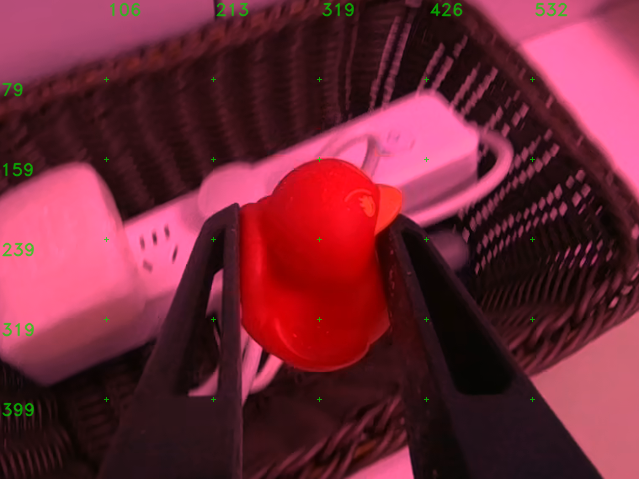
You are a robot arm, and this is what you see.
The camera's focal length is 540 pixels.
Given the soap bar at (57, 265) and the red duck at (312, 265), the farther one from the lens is the soap bar.
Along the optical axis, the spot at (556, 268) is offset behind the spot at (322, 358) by 12.9 cm.
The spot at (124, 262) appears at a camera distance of 22.2 cm.
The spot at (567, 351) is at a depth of 21.1 cm.
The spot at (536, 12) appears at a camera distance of 38.3 cm.
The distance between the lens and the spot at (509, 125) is 26.6 cm.
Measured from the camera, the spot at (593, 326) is 21.4 cm away.
